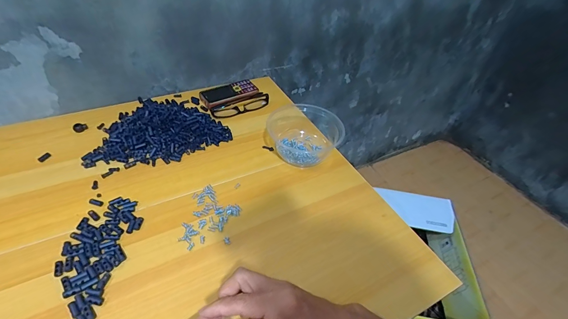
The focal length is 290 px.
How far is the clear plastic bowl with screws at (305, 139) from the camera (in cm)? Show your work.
Opposite edges: (266, 130), (345, 130)
Real size across the view ~ 14.9 cm
Apparent size = 345 - 266 = 79 px
Distance from the camera = focal length * real size / apparent size = 290 * 14.9 / 79 = 54.7 cm
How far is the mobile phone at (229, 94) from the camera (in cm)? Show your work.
Opposite edges: (201, 101), (254, 85)
Real size across the view ~ 12.4 cm
Apparent size = sqrt((254 - 201)**2 + (101 - 85)**2) = 55 px
Distance from the camera = focal length * real size / apparent size = 290 * 12.4 / 55 = 65.4 cm
